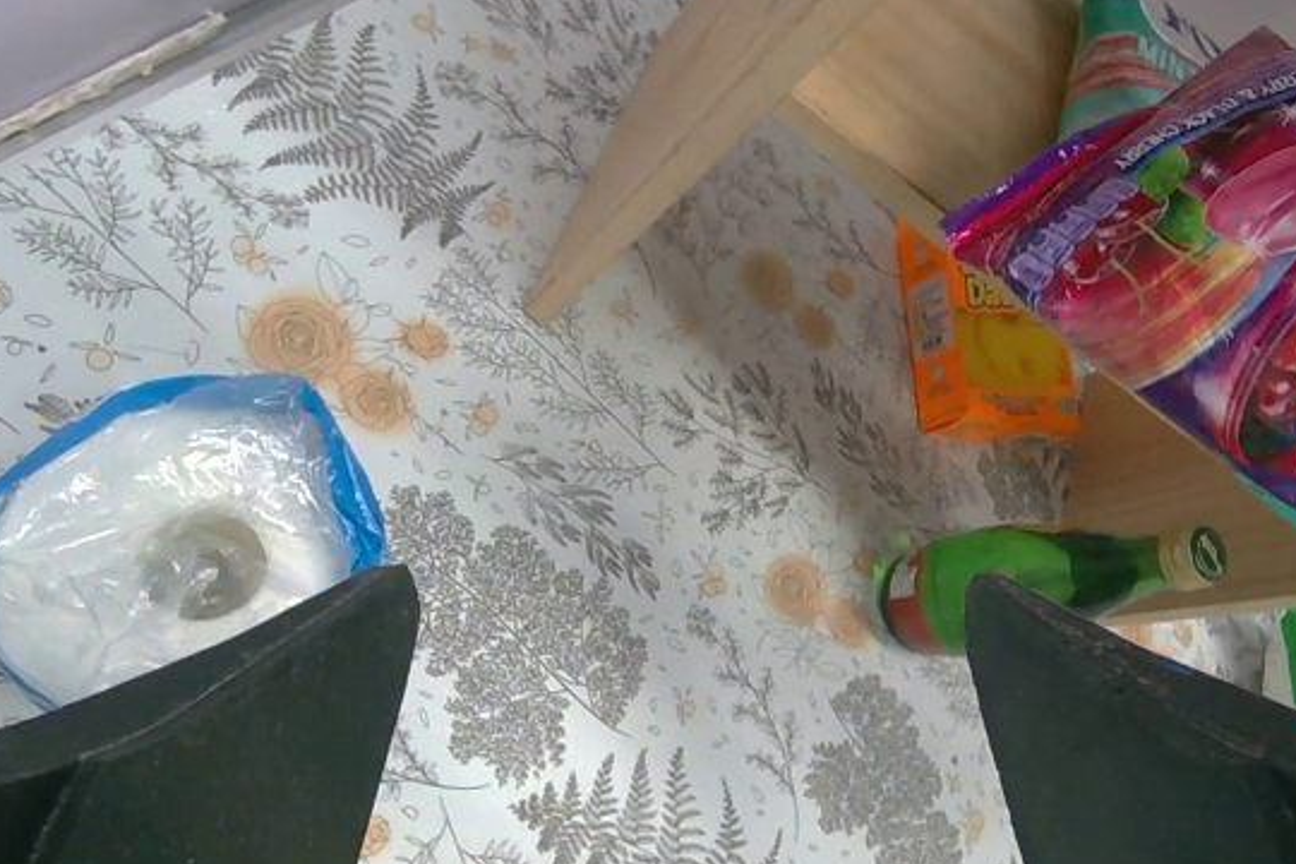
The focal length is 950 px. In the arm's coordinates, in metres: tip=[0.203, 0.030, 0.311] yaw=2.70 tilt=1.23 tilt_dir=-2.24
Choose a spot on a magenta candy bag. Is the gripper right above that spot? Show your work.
Magenta candy bag: pixel (1239, 246)
Where the gripper would land: (322, 694)
Error right in the picture ≈ 0.151 m
Error up in the picture ≈ 0.100 m
Picture right, in the arm's axes = (cos(yaw), sin(yaw)) = (cos(2.70), sin(2.70)) = (-0.904, 0.427)
Picture up, in the arm's axes = (-sin(yaw), cos(yaw)) = (-0.427, -0.904)
Move = error right · picture right + error up · picture up = 0.151 · (-0.904, 0.427) + 0.100 · (-0.427, -0.904) = (-0.179, -0.026) m
Target = tip + move = (0.203, 0.030) + (-0.179, -0.026) = (0.024, 0.004) m
Distance to move = √((-0.179)² + (-0.026)²) = 0.181 m
Lined up (within 0.02 m)? 0.181 ≥ 0.02, so no
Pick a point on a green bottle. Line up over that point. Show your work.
Green bottle: pixel (1090, 574)
Where the gripper would land: (322, 694)
Error right in the picture ≈ 0.308 m
Error up in the picture ≈ 0.058 m
Picture right, in the arm's axes = (cos(yaw), sin(yaw)) = (cos(2.70), sin(2.70)) = (-0.904, 0.427)
Picture up, in the arm's axes = (-sin(yaw), cos(yaw)) = (-0.427, -0.904)
Move = error right · picture right + error up · picture up = 0.308 · (-0.904, 0.427) + 0.058 · (-0.427, -0.904) = (-0.303, 0.079) m
Target = tip + move = (0.203, 0.030) + (-0.303, 0.079) = (-0.100, 0.109) m
Distance to move = √((-0.303)² + 0.079²) = 0.313 m
Already lined up (within 0.02 m)? 0.313 ≥ 0.02, so no
